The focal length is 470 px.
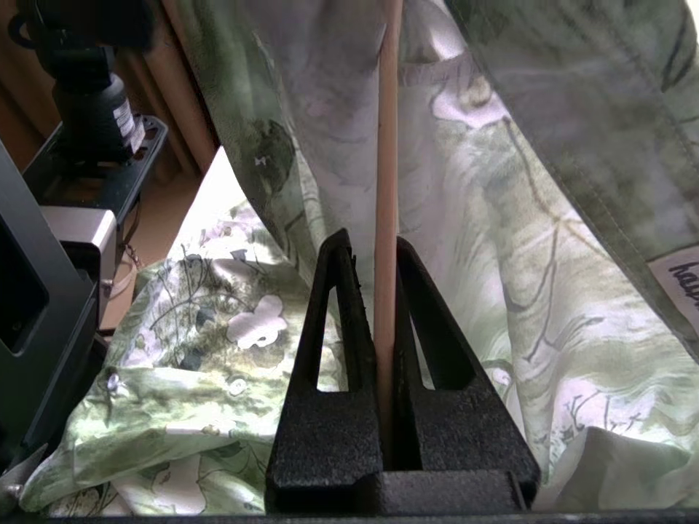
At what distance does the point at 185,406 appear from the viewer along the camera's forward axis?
0.338m

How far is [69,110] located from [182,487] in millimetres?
503

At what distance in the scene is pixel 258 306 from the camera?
15.32 inches

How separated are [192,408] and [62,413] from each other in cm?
18.6

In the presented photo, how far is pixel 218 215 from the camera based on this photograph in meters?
0.432

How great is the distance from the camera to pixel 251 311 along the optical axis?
0.386 m

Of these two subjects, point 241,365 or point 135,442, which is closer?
point 135,442

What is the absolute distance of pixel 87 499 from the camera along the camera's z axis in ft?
1.009

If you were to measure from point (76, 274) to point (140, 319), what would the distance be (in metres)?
0.107

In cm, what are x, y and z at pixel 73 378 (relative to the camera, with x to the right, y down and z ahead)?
(-27.3, 11.5, 44.8)

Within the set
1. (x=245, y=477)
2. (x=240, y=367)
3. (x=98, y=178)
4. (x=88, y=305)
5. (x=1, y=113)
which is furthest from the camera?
(x=1, y=113)

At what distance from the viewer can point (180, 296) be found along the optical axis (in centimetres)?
40.4

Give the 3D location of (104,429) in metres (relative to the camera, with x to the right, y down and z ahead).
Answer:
(-0.180, 0.122, 0.333)

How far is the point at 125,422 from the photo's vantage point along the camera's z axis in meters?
0.337

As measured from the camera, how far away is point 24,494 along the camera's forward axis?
34.7 centimetres

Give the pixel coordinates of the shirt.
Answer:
(561, 219)

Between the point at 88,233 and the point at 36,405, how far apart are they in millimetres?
197

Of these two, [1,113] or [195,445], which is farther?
[1,113]

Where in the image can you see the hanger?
(387, 145)
